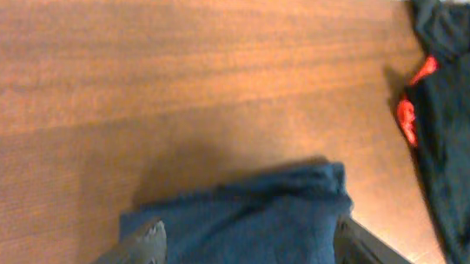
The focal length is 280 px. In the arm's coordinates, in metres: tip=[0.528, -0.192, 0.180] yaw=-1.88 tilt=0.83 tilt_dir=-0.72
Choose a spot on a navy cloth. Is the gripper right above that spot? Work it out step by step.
Navy cloth: pixel (249, 229)
Where the gripper would land: (167, 218)
Error right in the picture ≈ 0.077 m
Error up in the picture ≈ -0.010 m
Picture right, in the arm's axes = (cos(yaw), sin(yaw)) = (cos(-1.88), sin(-1.88)) = (-0.304, -0.953)
Picture up, in the arm's axes = (-sin(yaw), cos(yaw)) = (0.953, -0.304)
Move = error right × picture right + error up × picture up = 0.077 × (-0.304, -0.953) + (-0.010) × (0.953, -0.304) = (-0.033, -0.070) m
Target = tip + move = (0.528, -0.192) + (-0.033, -0.070) = (0.495, -0.262) m
Distance to move = √((-0.033)² + (-0.070)²) = 0.077 m
Lined up (within 0.02 m)? 0.077 ≥ 0.02, so no
